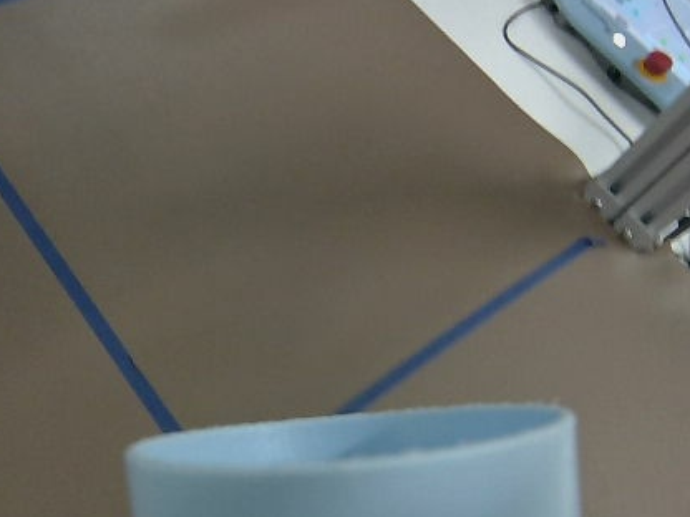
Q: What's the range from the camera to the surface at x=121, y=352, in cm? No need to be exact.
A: 44 cm
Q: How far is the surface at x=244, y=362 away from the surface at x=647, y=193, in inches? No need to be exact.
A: 13 in
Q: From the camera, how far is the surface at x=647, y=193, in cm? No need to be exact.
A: 57 cm
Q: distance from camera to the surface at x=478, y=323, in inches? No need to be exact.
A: 21 in
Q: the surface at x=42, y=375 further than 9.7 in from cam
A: Yep
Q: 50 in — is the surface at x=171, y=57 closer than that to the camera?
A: Yep
